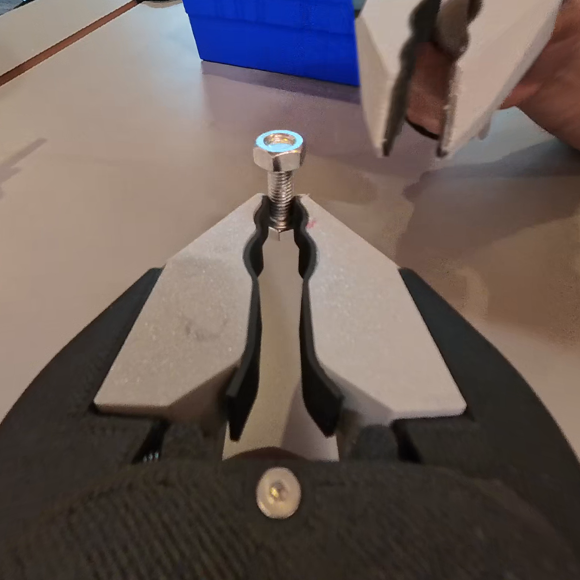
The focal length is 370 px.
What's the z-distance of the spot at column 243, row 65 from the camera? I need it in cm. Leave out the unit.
38.3
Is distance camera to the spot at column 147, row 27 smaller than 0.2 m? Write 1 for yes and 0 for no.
0
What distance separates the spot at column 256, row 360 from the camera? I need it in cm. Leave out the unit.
8.1
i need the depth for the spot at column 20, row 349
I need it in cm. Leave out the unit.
20.4
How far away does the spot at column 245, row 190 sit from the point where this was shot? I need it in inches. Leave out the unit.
10.7
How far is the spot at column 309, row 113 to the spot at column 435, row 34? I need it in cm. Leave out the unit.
18.6
